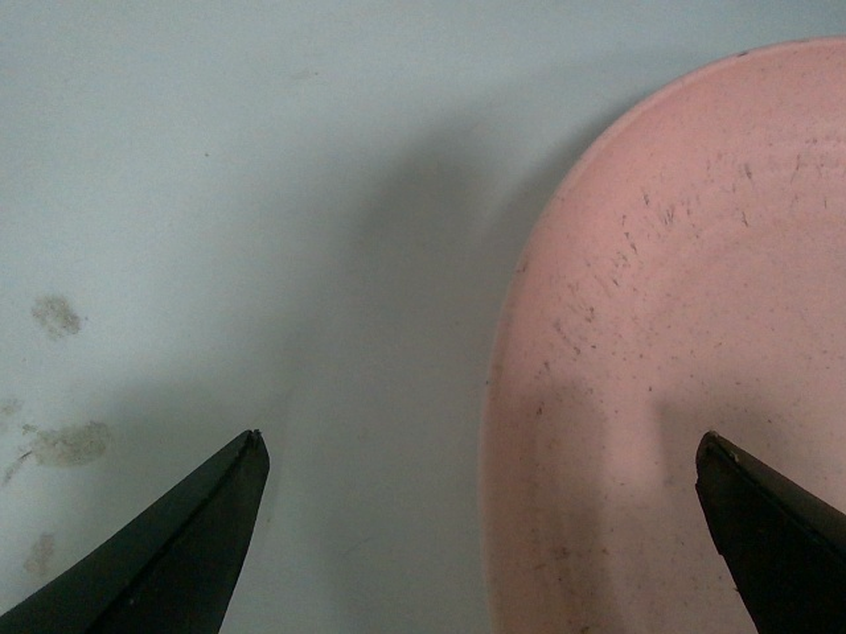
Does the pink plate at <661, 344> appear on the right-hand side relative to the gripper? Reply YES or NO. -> YES
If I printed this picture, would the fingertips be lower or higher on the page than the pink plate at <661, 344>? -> lower
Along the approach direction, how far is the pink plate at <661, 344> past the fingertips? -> 30 millimeters
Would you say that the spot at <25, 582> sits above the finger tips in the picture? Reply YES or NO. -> NO
